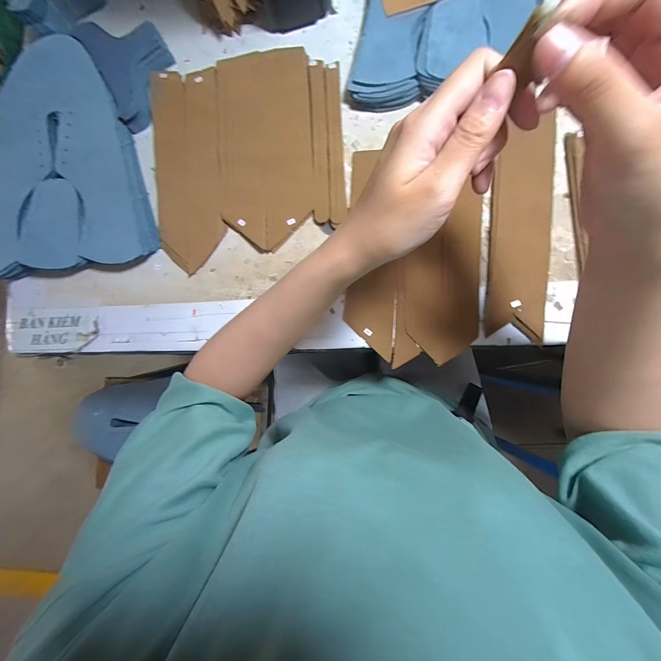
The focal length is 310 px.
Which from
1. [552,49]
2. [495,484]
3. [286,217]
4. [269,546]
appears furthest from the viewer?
[286,217]

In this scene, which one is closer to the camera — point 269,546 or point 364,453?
point 269,546

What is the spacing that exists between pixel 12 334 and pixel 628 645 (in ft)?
1.96

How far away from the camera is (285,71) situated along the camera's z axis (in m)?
0.37

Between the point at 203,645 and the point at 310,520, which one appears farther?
the point at 310,520

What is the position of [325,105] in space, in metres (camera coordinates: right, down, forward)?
(-0.006, -0.260, 0.358)

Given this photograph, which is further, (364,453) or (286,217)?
(286,217)

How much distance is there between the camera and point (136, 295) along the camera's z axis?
383mm

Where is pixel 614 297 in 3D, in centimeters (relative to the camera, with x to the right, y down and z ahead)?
(17.1, -2.0, 18.6)

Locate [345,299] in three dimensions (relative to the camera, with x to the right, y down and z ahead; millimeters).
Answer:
(17, -35, 347)

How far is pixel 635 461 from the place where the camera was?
23.1cm

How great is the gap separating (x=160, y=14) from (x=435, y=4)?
0.34 metres

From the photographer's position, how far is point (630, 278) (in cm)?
17.2

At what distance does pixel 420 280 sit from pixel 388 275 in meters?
0.04

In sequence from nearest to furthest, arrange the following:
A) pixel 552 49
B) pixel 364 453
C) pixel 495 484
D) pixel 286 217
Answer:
1. pixel 552 49
2. pixel 495 484
3. pixel 364 453
4. pixel 286 217

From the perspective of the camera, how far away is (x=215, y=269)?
1.206ft

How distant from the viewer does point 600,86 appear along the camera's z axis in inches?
4.83

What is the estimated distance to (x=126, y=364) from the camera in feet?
4.24

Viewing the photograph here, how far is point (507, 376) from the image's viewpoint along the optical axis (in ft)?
3.04

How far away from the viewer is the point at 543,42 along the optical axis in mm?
127

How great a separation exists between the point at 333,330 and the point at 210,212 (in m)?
0.20

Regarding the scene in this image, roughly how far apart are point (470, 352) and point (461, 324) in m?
0.24

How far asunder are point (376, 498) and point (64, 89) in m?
0.57
